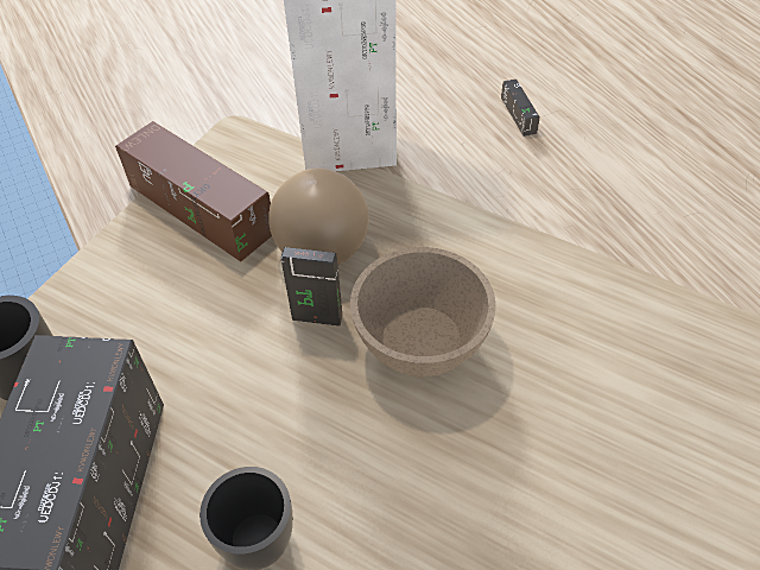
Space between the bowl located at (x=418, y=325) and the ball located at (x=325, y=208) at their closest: 27 mm
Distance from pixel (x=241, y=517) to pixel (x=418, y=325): 161 mm
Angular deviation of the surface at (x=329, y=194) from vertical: 68 degrees
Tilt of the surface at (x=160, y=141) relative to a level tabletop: 0 degrees
